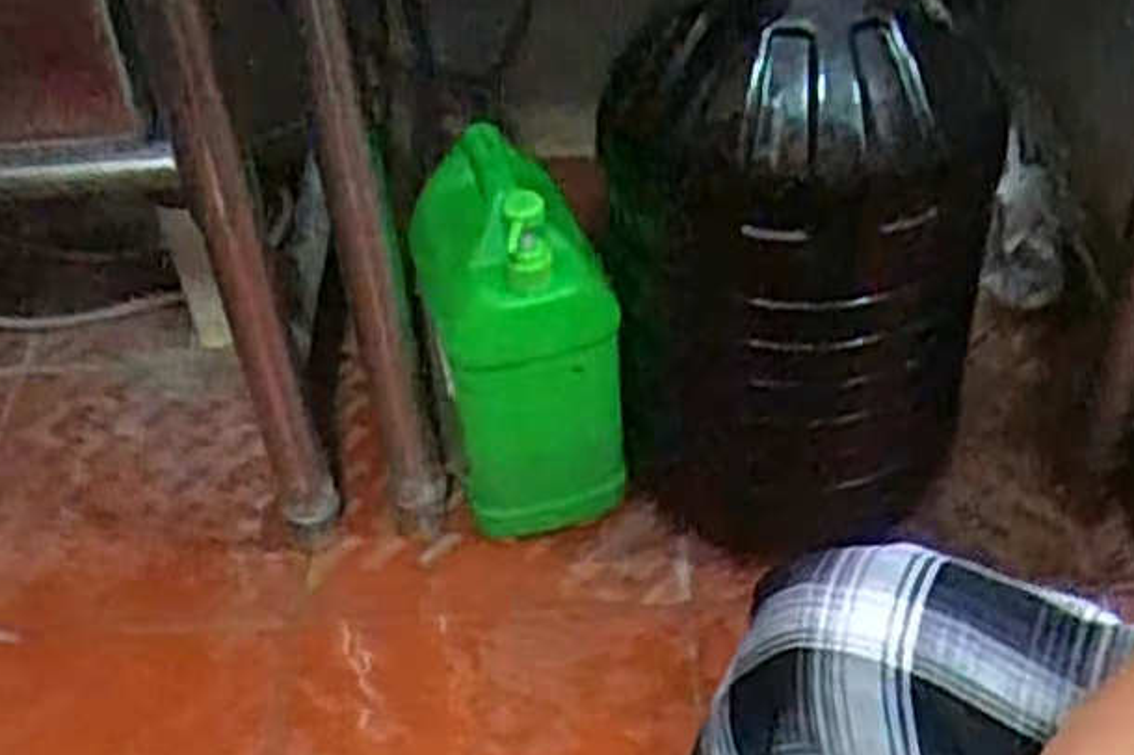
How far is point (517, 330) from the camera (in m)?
0.902
